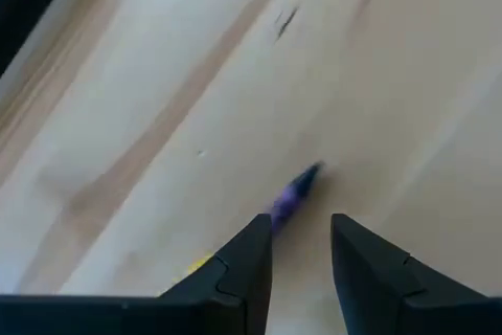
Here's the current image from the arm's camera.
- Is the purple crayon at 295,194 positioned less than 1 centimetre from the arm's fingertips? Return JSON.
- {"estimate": false}
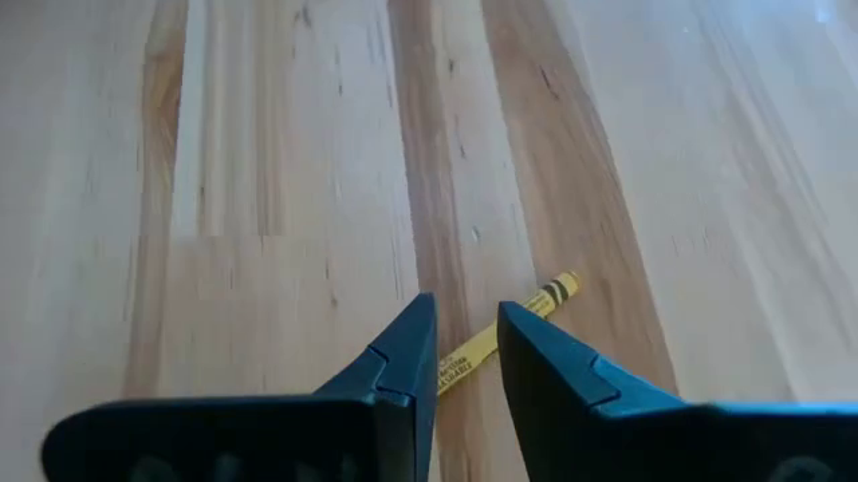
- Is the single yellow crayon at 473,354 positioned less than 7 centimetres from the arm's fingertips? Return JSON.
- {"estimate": true}
